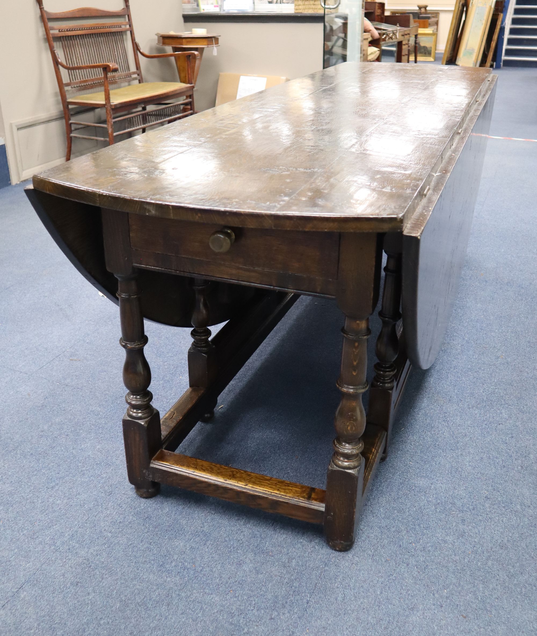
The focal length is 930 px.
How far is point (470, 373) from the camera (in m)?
3.12
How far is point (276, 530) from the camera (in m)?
2.43
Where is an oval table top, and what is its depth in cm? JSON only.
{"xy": [291, 151], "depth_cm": 243.5}
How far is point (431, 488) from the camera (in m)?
2.57
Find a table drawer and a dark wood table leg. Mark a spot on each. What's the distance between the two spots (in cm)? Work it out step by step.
Table drawer: at (243, 246), depth: about 213.0 cm
Dark wood table leg: at (352, 388), depth: about 223.0 cm
Offset across the image: about 42.1 cm
Depth offset = 223.0 - 213.0 = 10.0 cm
Distance = sqrt(offset across the image^2 + depth offset^2) = sqrt(42.1^2 + 10.0^2) = 43.3 cm
